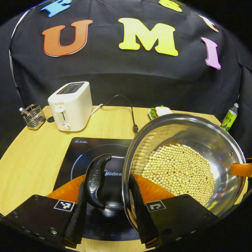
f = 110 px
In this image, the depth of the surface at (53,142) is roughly 36 cm.
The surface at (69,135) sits 41 cm from the camera.
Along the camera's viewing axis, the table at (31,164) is 26 cm out.
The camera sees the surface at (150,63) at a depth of 55 cm.
